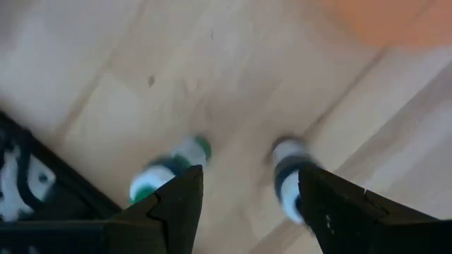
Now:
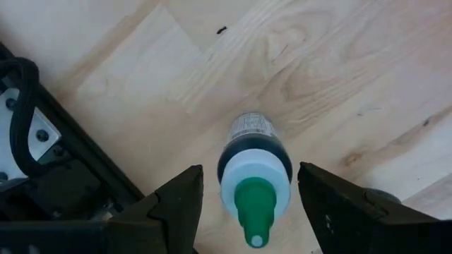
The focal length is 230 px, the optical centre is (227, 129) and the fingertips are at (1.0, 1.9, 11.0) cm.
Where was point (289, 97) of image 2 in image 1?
[212, 114]
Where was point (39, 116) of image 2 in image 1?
[38, 164]
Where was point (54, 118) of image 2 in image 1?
[50, 163]
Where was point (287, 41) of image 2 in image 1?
[198, 80]
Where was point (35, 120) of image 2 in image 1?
[37, 167]
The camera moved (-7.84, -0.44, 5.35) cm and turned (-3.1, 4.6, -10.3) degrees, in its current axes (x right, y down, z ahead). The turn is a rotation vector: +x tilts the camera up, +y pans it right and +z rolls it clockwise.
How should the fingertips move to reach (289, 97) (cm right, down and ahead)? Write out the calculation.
Match in image 1: (212, 114)
Lens distortion: small
With the camera's turn undone = (212, 114) rotated by (3.1, -4.6, 10.3) degrees = (197, 97)
Disparity in x = 197 - 289 = -92 px
Pixels from centre = 197 - 227 = -30 px
Depth = (focal length · move right - pixels from centre · move ahead) / disparity = (230 · (-7.84) - (-30) · 5.35) / (-92) = (-1803.2 - (-160.5)) / (-92) = -1642.7 / (-92) = 17.9 cm
Right of the camera = (x - centre x) · depth / focal length = (289 - 227) · 17.9 / 230 = 4.8 cm
Down from the camera = (y - centre y) · depth / focal length = (97 - 129) · 17.9 / 230 = -2.5 cm
Offset = (right, down, depth) - fingertips = (4.8, -2.5, 17.9) - (1.0, 1.9, 11.0) = (3.8, -4.4, 6.9) cm
Would the fingertips close on that exact spot? no
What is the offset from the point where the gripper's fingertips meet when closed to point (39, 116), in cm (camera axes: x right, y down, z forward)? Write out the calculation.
Match in image 1: (38, 164)
Lens distortion: small
With the camera's turn undone = (38, 164) rotated by (3.1, -4.6, 10.3) degrees = (3, 115)
Disparity in x = 3 - 39 = -36 px
Pixels from centre = 3 - 227 = -224 px
Depth = (focal length · move right - pixels from centre · move ahead) / disparity = (230 · (-7.84) - (-224) · 5.35) / (-36) = (-1803.2 - (-1198.4)) / (-36) = -604.8 / (-36) = 16.8 cm
Right of the camera ≈ -14.0 cm
Down from the camera ≈ -0.9 cm
Offset = (right, down, depth) - fingertips = (-14.0, -0.9, 16.8) - (1.0, 1.9, 11.0) = (-15.0, -2.8, 5.8) cm
Would the fingertips close on that exact spot? no
